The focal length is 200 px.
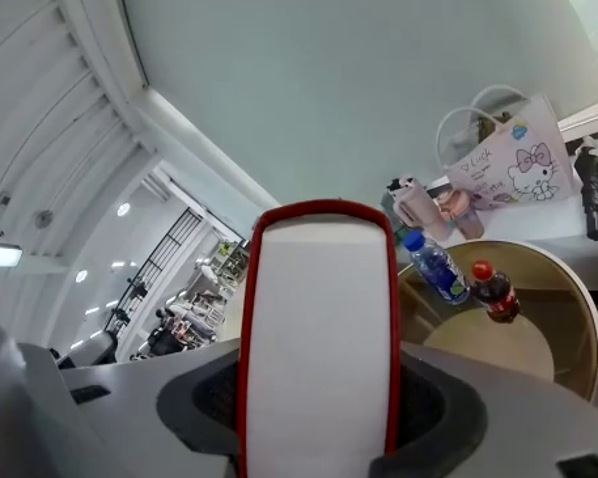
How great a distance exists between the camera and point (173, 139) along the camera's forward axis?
4.716 feet

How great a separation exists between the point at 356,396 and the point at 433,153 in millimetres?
782

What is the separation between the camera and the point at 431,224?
0.556 metres

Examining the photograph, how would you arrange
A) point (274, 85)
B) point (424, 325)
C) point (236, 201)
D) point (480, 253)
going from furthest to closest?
point (236, 201), point (274, 85), point (424, 325), point (480, 253)

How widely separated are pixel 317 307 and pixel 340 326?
13 mm

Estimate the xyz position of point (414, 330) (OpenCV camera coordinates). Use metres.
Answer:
(0.446, 0.362, 0.658)

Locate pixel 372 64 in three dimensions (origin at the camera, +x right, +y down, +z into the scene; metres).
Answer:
(0.211, -0.533, 0.464)

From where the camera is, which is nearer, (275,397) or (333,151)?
(275,397)

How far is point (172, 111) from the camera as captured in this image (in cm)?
138.7

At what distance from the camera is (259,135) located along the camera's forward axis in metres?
1.134

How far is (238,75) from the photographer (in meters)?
0.786

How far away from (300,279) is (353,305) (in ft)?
0.081

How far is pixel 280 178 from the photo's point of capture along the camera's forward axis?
1447mm

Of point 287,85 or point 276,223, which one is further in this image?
point 287,85

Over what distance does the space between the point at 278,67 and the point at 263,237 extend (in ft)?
2.925

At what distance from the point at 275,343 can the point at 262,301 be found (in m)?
0.017

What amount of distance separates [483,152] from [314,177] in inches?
35.93

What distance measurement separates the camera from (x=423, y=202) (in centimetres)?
52.8

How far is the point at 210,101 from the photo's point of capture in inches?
42.91

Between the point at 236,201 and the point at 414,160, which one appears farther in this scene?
the point at 236,201

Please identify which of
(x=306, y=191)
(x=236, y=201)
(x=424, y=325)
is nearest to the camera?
(x=424, y=325)

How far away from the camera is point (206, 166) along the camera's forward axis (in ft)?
4.964

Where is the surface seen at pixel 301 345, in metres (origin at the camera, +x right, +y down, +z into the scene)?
(0.001, 0.042, 0.072)
